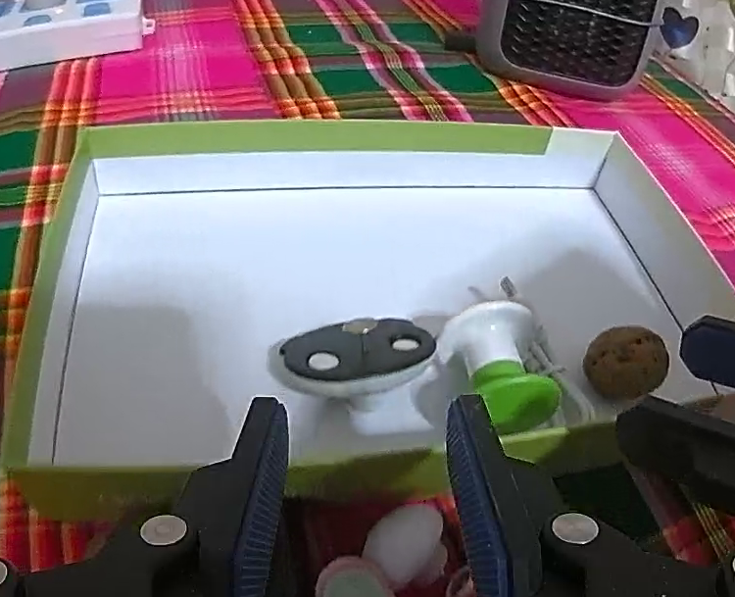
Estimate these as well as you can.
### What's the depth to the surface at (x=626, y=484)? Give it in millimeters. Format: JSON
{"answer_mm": 180}

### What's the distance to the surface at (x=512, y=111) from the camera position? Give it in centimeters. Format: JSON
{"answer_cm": 34.5}

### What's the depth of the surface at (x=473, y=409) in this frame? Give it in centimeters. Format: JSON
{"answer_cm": 11.3}

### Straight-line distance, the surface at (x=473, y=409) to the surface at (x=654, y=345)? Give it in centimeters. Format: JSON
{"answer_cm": 11.0}

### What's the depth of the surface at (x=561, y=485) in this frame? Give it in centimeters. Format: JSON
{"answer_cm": 17.7}

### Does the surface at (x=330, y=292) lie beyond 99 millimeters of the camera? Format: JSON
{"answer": true}

